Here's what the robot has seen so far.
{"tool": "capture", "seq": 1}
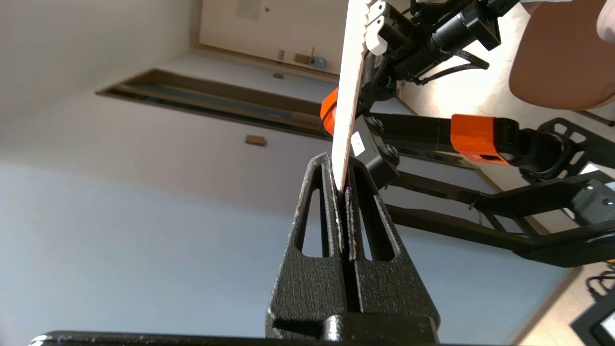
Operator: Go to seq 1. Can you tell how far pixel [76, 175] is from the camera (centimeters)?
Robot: The camera is separated from pixel [76, 175] by 86 cm.
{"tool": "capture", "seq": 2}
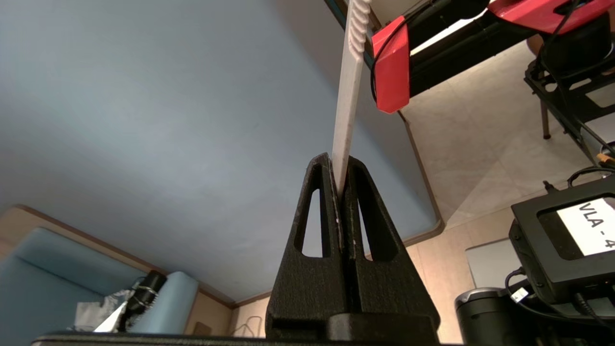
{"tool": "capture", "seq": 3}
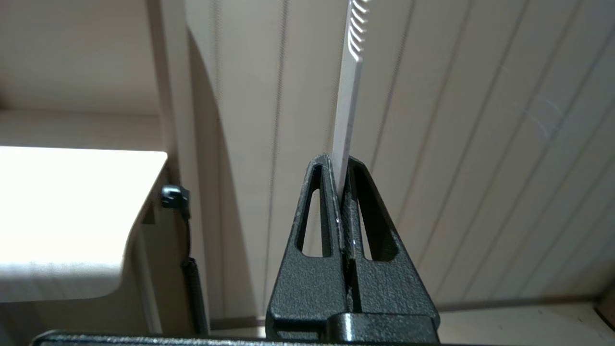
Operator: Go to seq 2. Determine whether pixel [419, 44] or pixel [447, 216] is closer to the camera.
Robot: Between pixel [419, 44] and pixel [447, 216], the lens is nearest to pixel [419, 44].
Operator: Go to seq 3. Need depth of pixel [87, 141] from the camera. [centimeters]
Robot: The distance from the camera to pixel [87, 141] comes out to 48 cm.
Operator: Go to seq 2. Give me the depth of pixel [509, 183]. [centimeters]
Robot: Pixel [509, 183] sits 129 cm from the camera.
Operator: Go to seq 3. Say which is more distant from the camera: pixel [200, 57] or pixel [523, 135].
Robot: Of the two, pixel [200, 57] and pixel [523, 135], the farther is pixel [523, 135].
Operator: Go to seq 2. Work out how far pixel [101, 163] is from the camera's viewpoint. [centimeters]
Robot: The photo places pixel [101, 163] at a depth of 101 cm.
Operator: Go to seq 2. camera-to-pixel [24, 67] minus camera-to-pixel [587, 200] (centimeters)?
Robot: The difference in camera distance, pixel [24, 67] minus pixel [587, 200], is 39 cm.
